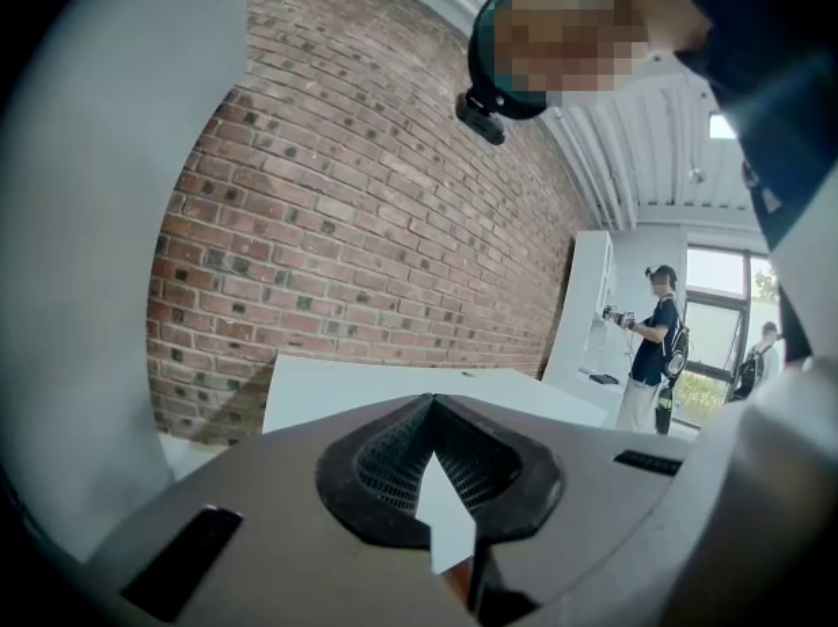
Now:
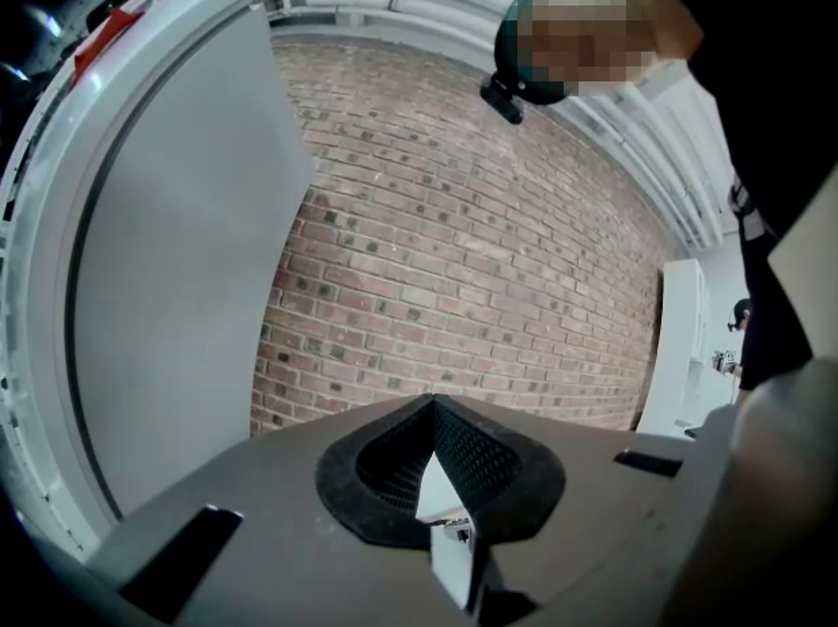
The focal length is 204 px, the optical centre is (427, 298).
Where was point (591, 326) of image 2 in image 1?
[505, 268]
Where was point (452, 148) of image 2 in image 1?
[394, 75]
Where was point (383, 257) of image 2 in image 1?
[301, 163]
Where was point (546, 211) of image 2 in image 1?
[475, 154]
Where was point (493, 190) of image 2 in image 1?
[426, 121]
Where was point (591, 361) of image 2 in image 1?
[503, 301]
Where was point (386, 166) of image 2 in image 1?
[321, 77]
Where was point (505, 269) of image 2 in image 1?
[428, 197]
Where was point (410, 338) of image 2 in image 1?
[323, 253]
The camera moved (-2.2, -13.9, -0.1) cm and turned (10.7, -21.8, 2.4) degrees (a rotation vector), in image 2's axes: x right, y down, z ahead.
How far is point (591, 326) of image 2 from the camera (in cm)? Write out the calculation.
Same point in image 1: (505, 268)
Lens distortion: too large to triangulate
Estimated depth ≈ 82.5 cm
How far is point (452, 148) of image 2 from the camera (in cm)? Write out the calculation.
Same point in image 1: (394, 75)
Lens distortion: too large to triangulate
Estimated depth ≈ 69.4 cm
